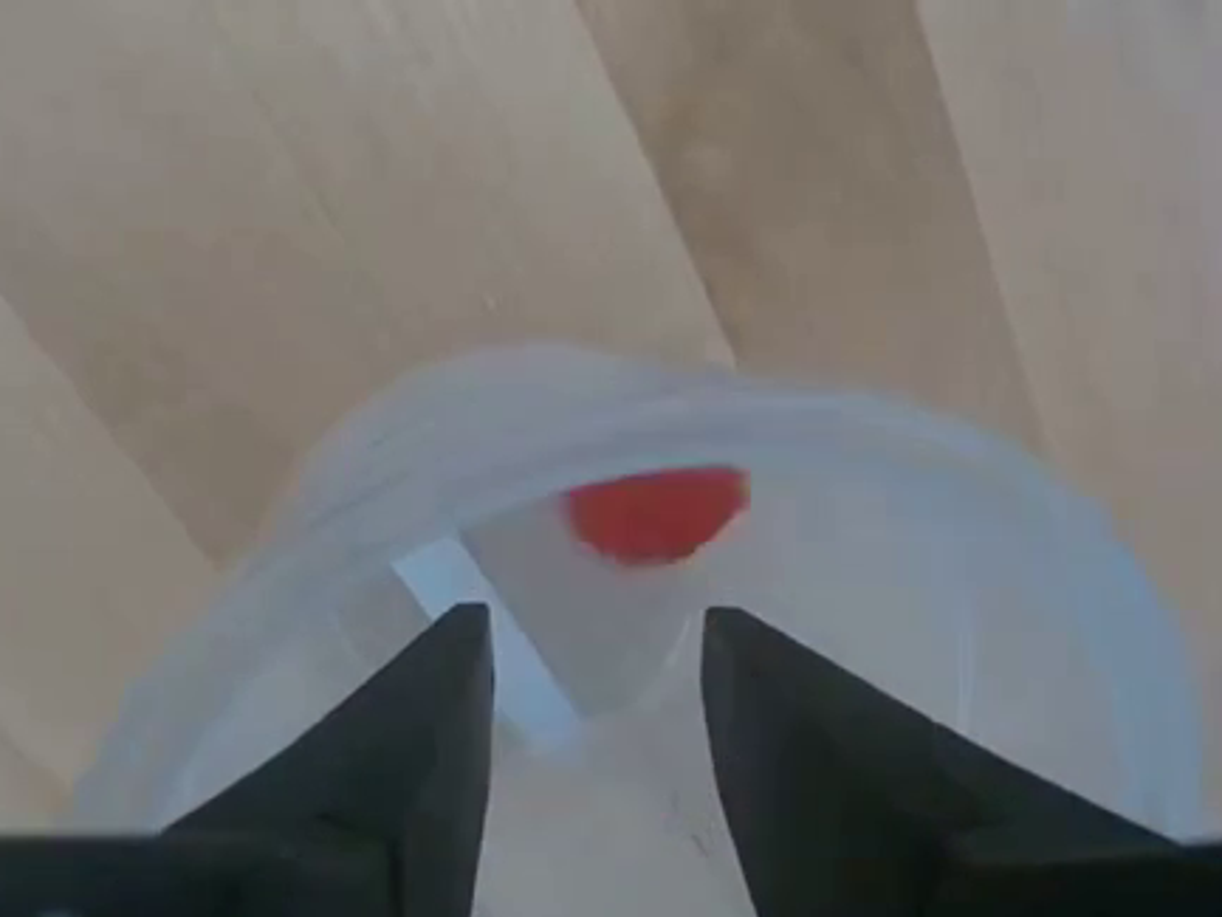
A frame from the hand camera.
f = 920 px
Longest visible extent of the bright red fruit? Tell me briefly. About 3.1 cm, I think.
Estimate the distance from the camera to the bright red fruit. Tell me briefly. I'd estimate 16.0 cm.
